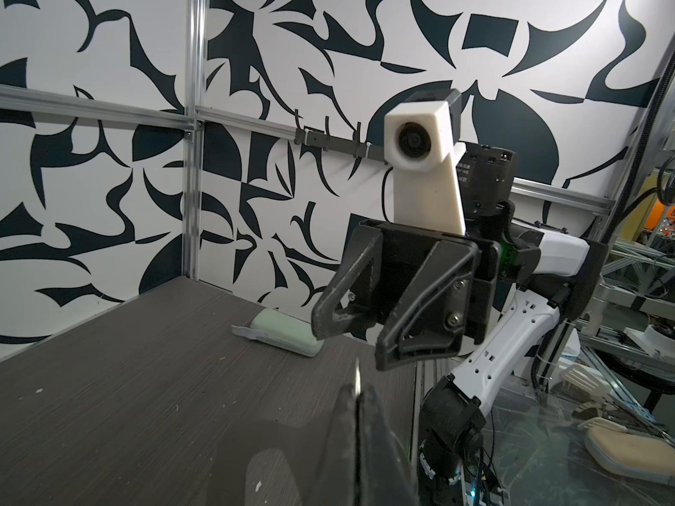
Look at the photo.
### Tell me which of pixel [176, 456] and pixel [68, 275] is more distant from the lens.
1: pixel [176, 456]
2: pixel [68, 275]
2

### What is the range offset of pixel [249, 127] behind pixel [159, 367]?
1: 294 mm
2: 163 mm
2

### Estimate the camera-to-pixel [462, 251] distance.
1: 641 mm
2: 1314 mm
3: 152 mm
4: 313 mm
3

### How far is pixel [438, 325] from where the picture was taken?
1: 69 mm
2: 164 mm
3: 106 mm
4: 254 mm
2

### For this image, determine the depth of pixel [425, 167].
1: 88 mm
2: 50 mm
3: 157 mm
3

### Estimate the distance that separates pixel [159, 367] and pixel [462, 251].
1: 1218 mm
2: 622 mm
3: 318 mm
2

